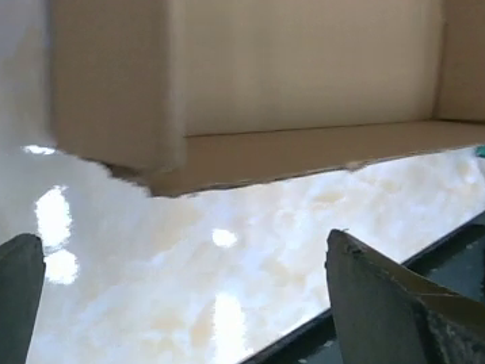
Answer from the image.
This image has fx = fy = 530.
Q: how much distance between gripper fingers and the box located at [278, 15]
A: 13.2 centimeters
